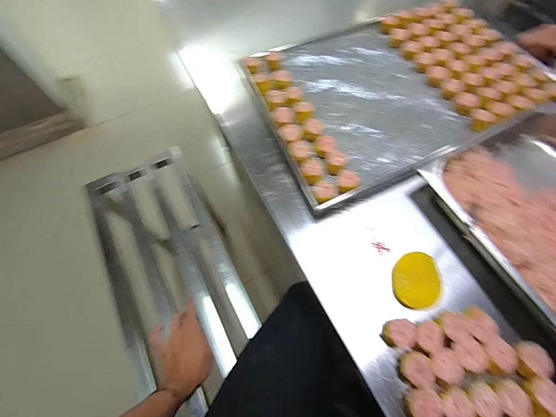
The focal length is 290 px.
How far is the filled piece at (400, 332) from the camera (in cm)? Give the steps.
Opposite edges: (380, 334), (416, 334)
Actual size ≈ 4.9 cm
Apparent size = 416 − 380 = 36 px
Depth = focal length × actual size ÷ apparent size = 290 × 4.9 ÷ 36 = 39.5 cm
